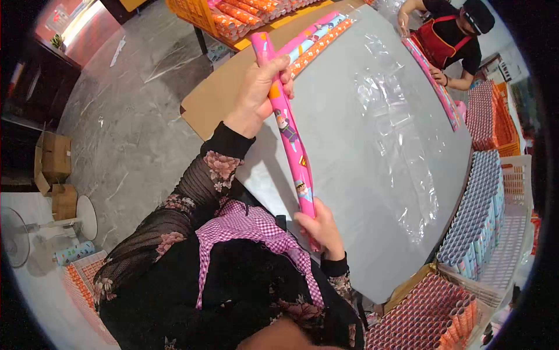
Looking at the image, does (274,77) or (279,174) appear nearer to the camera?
(274,77)

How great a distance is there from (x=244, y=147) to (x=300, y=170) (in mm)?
107

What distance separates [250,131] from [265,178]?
0.588 ft

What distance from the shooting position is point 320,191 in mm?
462

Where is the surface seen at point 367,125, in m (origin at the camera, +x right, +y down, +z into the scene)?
(0.273, -0.138, 0.447)

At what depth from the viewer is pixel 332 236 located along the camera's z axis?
1.144 feet

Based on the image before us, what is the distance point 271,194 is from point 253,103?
0.247m

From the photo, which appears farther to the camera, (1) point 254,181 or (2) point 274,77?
(1) point 254,181

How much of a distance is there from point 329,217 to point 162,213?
12.26 inches

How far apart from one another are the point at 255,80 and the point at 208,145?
13.0cm

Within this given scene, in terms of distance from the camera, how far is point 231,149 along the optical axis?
284 millimetres

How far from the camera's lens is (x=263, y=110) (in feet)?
0.889

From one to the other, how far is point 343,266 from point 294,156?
0.973 feet

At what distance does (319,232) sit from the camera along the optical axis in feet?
1.148

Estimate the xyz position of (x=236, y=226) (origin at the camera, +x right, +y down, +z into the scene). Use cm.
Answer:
(-5.5, 8.3, 27.1)

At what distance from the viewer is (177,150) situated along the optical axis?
0.920m

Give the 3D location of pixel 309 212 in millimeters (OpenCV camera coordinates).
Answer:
(76, 77, 351)

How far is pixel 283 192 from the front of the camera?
0.444 metres

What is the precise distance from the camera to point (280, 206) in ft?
1.445

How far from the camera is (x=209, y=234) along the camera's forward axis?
0.230 meters
